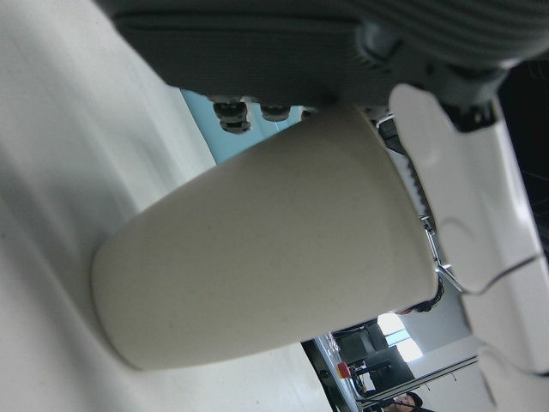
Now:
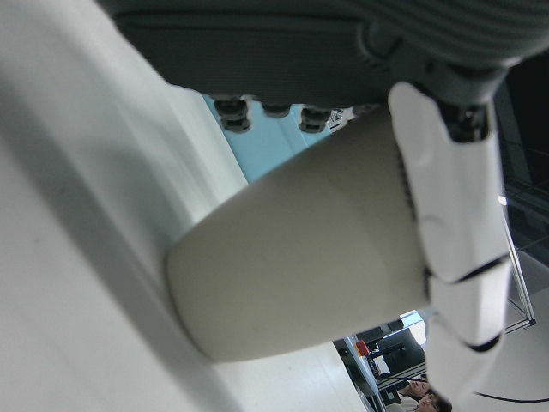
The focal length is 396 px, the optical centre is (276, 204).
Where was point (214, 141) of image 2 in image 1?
[197, 160]
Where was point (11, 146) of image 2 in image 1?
out of view
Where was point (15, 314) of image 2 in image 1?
out of view
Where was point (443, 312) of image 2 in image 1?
moved
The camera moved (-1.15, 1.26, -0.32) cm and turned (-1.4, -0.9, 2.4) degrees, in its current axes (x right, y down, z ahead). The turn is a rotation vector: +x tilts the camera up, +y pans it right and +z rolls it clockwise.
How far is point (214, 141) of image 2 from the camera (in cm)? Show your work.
Match in image 1: (197, 160)
Lens distortion: small
With the camera's turn undone = (197, 160) rotated by (1.4, 0.9, -2.4) degrees = (201, 154)
Parallax in x = 201 - 214 = -13 px
Pixels from centre = 201 - 276 = -75 px
Depth = (focal length × move right - pixels from centre × move ahead) / parallax = (396 × (-1.15) - (-75) × (-0.32)) / (-13) = (-455.4 - 24) / (-13) = -479.4 / (-13) = 36.9 cm
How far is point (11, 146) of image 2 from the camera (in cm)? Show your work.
Match in image 1: out of view, so can't triangulate
Depth ≈ 9.3 cm
